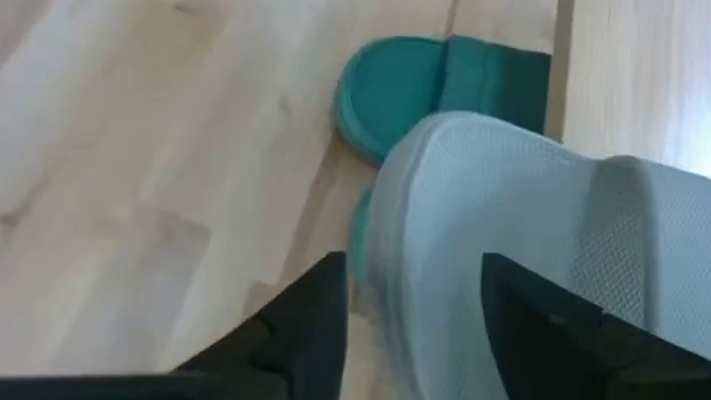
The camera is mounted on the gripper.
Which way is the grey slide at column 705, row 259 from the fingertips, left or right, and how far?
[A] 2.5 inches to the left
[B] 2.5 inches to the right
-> B
